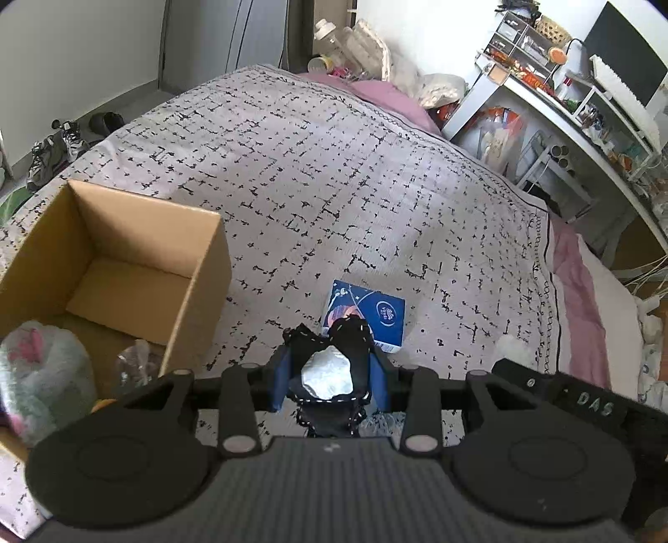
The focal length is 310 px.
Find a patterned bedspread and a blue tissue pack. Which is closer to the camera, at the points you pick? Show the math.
Patterned bedspread: pixel (323, 185), depth ≈ 39.6 cm
Blue tissue pack: pixel (383, 312), depth ≈ 27.4 cm
Comparison: 27.4 < 39.6
Closer: blue tissue pack
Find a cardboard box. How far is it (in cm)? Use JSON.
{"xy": [112, 266], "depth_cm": 24.5}
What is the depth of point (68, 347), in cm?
15.4
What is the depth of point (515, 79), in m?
0.47
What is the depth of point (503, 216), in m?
0.49
